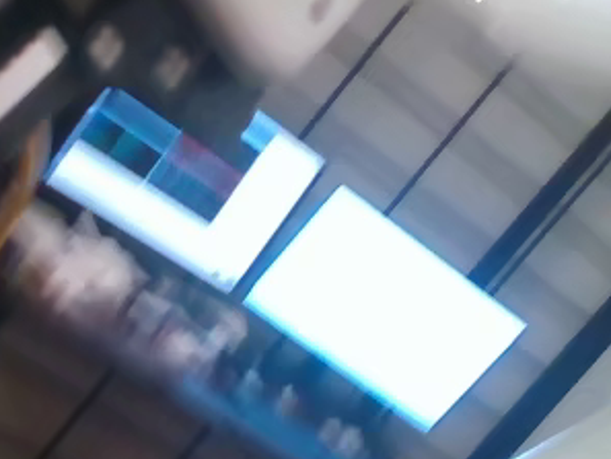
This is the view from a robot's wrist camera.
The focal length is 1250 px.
The monitor at [352, 289] has a width of 0.29 metres.
Seen from the camera, the monitor at [352, 289] lies at a depth of 2.43 metres.
